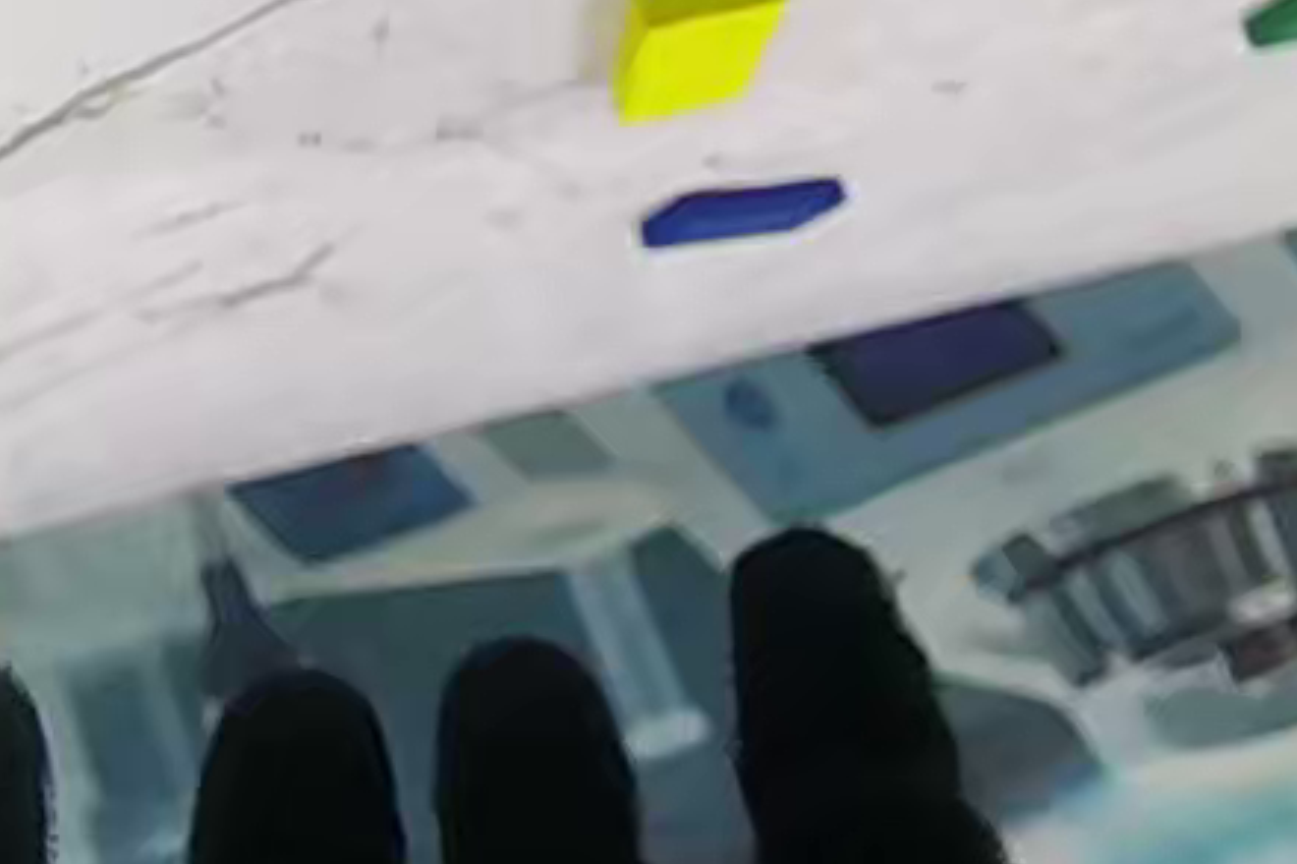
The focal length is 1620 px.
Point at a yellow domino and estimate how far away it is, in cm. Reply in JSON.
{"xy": [694, 28], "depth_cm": 19.9}
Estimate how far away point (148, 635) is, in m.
0.661
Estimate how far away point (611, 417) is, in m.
0.745
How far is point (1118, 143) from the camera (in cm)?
34.3
